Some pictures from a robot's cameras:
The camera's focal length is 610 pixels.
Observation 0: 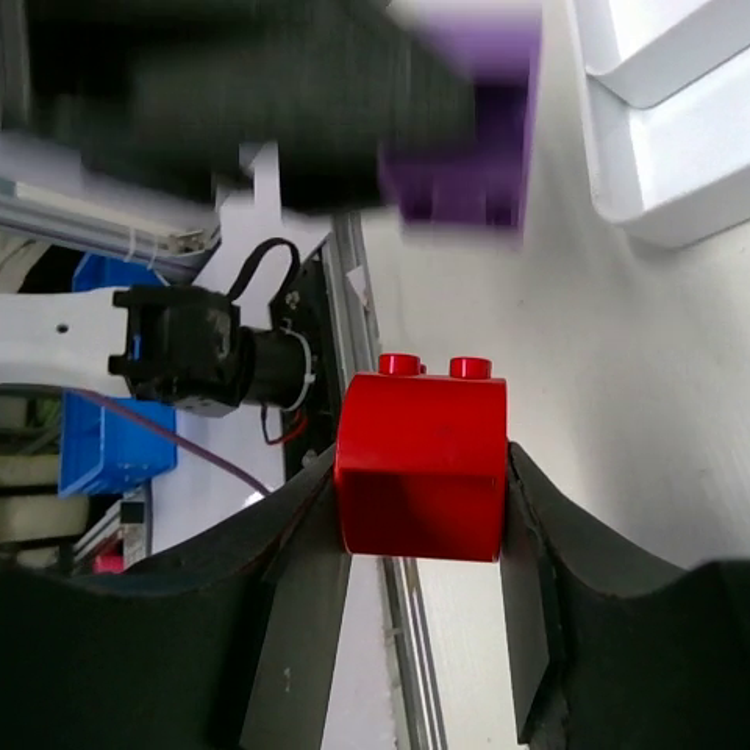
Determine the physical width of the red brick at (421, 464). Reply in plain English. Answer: Something like 3.2 centimetres.
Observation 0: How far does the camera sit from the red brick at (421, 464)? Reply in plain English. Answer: Somewhere near 11.3 centimetres.
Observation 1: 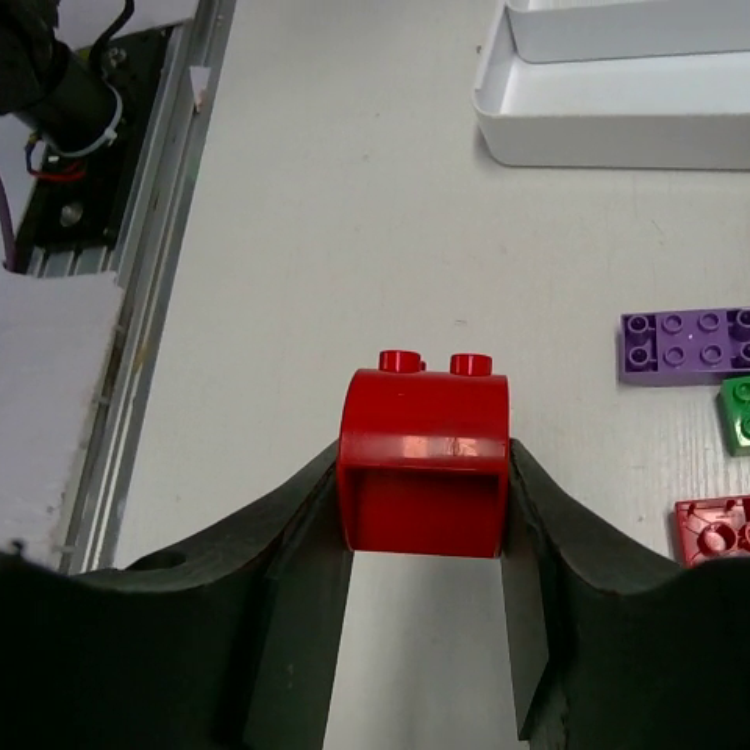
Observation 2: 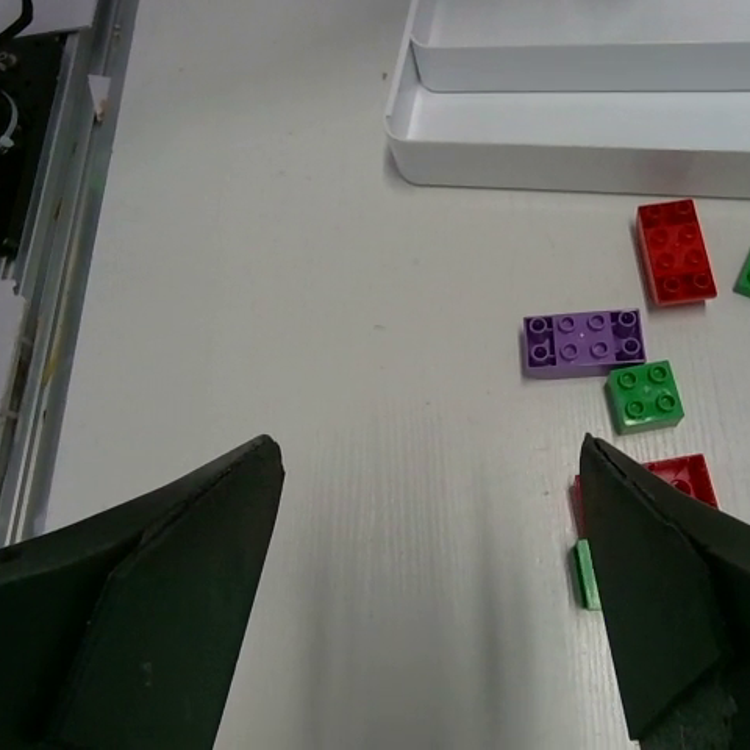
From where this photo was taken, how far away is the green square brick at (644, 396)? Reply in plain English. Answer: Depth: 31.8 centimetres.
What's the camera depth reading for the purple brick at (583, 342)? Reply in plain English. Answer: Roughly 33.1 centimetres from the viewpoint.
